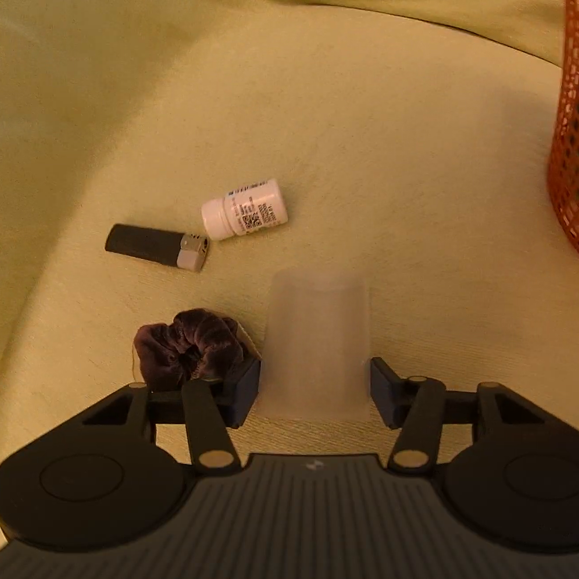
Question: Suppose the lens faces south horizontally: is the dark purple scrunchie near (190, 348) more to the east or west of the image centre?
Answer: east

Question: If the arm slides the translucent plastic cup near (319, 343) to the left in the image, does that move it toward or away from the black lighter near (159, 246)?
Answer: toward

Question: Suppose an object were set at the exact midpoint of the translucent plastic cup near (319, 343) and the dark purple scrunchie near (190, 348). Would it show up left of the translucent plastic cup near (319, 343) in the image?
Answer: yes

Question: Suppose the robot picks up the black lighter near (159, 246), then the white pill bottle near (246, 209). Which way does its hand move between the picks, right or left?
Answer: right

